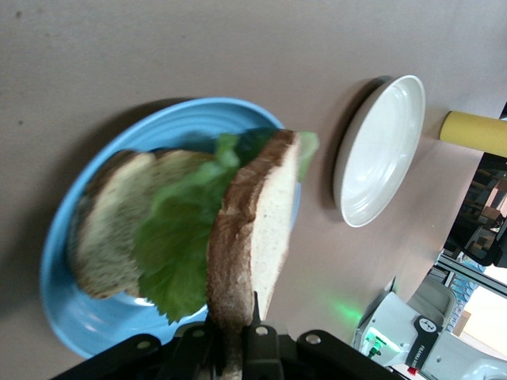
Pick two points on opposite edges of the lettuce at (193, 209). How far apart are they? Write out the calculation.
Real size ~ 10.8 cm
Endpoints: (156, 304), (224, 134)
Apparent size = sqrt((224 - 156)**2 + (304 - 134)**2) = 183 px
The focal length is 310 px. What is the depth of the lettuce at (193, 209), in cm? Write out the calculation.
Depth = focal length * real size / apparent size = 310 * 10.8 / 183 = 18.3 cm
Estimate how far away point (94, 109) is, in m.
0.161
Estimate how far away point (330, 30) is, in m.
0.266
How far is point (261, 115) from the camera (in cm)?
21.7
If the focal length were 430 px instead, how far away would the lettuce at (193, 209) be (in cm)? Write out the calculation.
Depth = focal length * real size / apparent size = 430 * 10.8 / 183 = 25.4 cm
